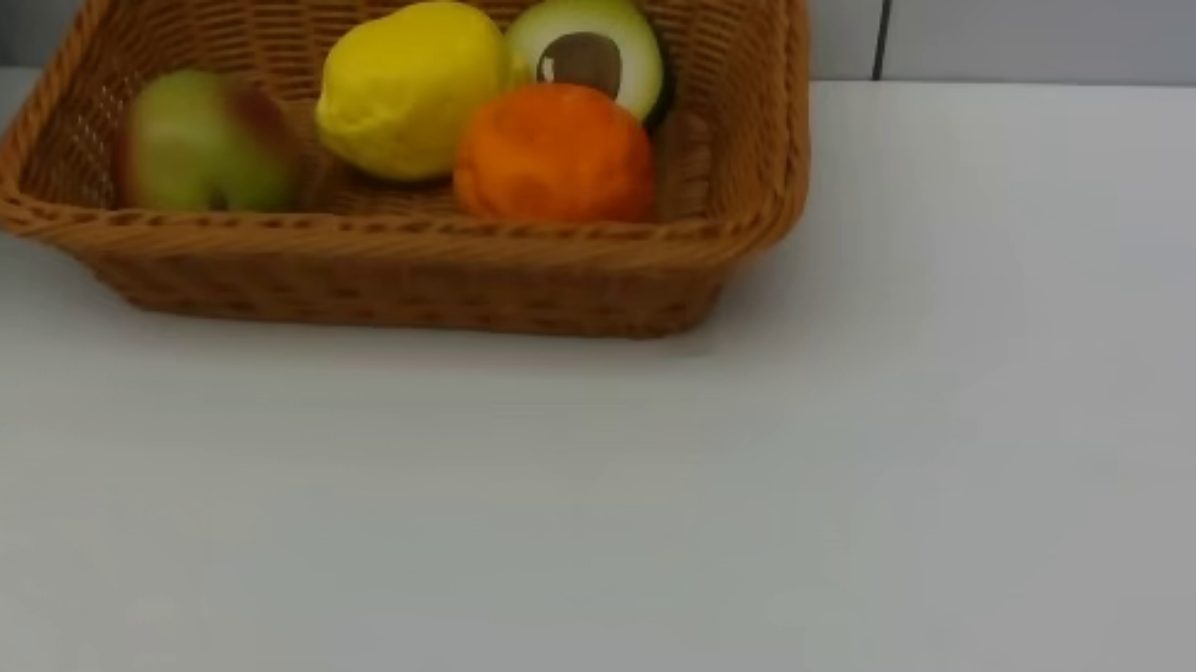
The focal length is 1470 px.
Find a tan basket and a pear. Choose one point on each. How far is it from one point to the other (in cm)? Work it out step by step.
Tan basket: at (420, 273), depth: about 52.3 cm
Pear: at (209, 141), depth: about 52.8 cm
Gap in the image plane: about 8.9 cm
Depth gap = 52.8 - 52.3 = 0.5 cm
Distance = sqrt(gap in the image plane^2 + depth gap^2) = sqrt(8.9^2 + 0.5^2) = 8.9 cm
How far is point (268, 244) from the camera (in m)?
0.50
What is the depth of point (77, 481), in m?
0.52
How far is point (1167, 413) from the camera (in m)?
0.51
